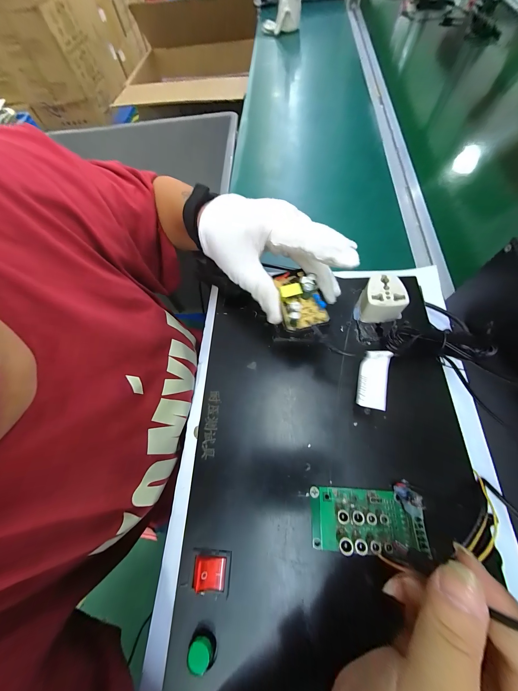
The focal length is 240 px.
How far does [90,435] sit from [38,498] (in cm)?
4.4

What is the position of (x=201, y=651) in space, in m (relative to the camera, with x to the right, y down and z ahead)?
(-0.038, 0.201, 0.154)

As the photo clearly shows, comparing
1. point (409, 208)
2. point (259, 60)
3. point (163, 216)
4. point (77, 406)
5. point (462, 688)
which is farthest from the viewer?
point (259, 60)

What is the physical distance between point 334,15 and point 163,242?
3.723ft

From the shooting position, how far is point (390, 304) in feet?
0.710

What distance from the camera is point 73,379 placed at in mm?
178

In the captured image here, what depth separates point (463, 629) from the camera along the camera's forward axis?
9.6cm

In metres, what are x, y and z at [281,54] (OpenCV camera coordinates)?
(0.070, -0.894, 0.723)

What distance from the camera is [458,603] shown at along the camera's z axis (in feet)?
0.324

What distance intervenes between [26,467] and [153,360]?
4.48 inches

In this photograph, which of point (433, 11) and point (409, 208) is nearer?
point (409, 208)

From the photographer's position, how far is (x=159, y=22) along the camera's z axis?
107.7cm

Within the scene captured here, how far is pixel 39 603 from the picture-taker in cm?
15.6

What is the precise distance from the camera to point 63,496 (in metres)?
0.165

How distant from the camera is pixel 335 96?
59.0 cm

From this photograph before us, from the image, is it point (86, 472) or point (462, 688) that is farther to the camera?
point (86, 472)

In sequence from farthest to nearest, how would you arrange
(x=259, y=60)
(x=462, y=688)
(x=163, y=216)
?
(x=259, y=60), (x=163, y=216), (x=462, y=688)

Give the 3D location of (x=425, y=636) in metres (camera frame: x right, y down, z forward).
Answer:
(0.071, 0.124, 0.100)

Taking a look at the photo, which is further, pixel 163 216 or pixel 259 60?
pixel 259 60

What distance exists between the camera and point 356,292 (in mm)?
266

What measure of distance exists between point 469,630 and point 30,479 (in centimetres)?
23.8

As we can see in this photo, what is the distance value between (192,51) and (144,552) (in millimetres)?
2226

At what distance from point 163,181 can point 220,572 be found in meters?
0.414
